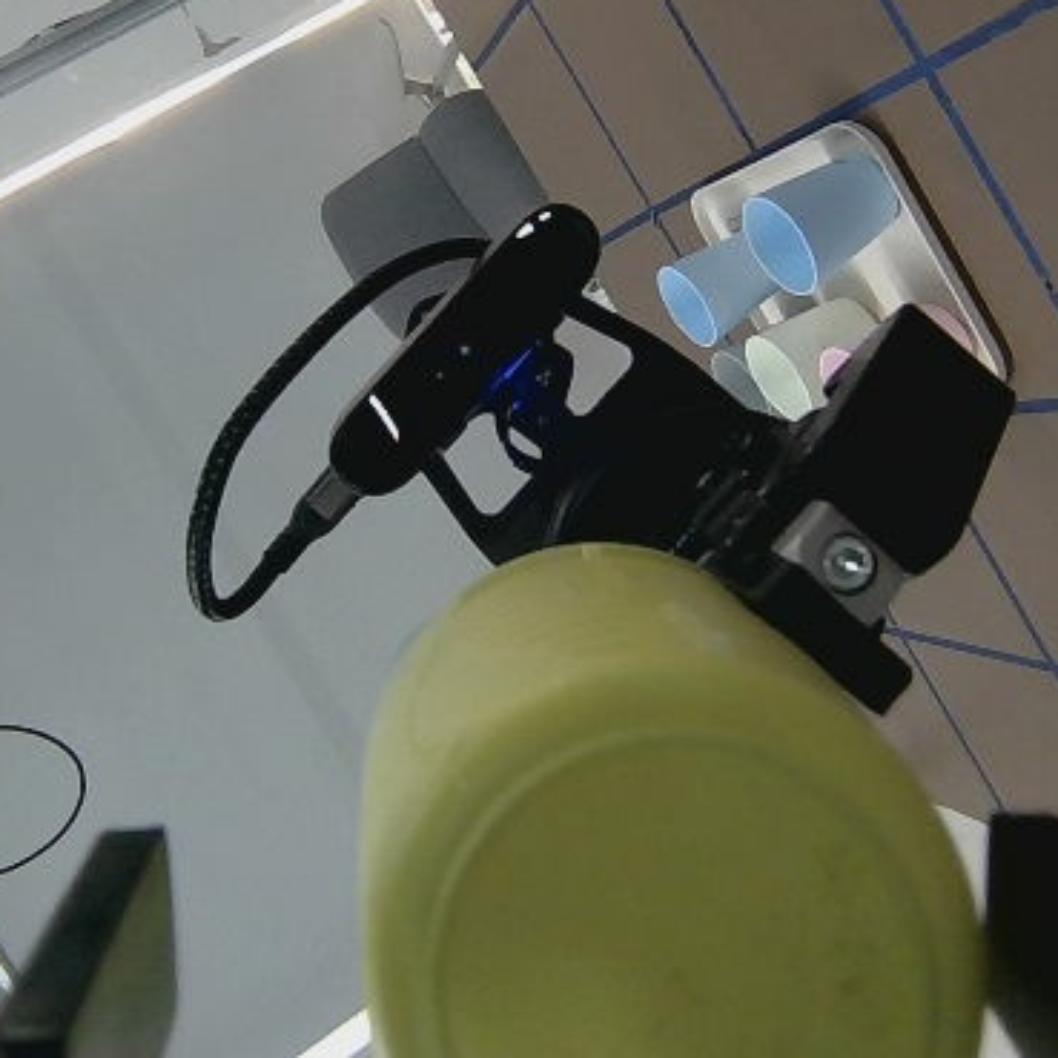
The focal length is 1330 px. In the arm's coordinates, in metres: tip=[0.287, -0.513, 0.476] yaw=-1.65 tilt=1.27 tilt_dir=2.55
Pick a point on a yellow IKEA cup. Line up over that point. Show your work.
Yellow IKEA cup: at (649, 841)
Where the gripper would land: (571, 850)
Gap right in the picture ~ 0.005 m
Gap up in the picture ~ 0.019 m
Picture right, in the arm's axes = (cos(yaw), sin(yaw)) = (cos(-1.65), sin(-1.65)) = (-0.079, -0.997)
Picture up, in the arm's axes = (-sin(yaw), cos(yaw)) = (0.997, -0.079)
Move = gap right * picture right + gap up * picture up = 0.005 * (-0.079, -0.997) + 0.019 * (0.997, -0.079) = (0.019, -0.006) m
Goal = tip + move = (0.287, -0.513) + (0.019, -0.006) = (0.306, -0.519) m
Distance to move = sqrt(0.019**2 + (-0.006)**2) = 0.01992 m
Lined up to begin with (within 0.02 m)? 0.01992 < 0.02, so yes
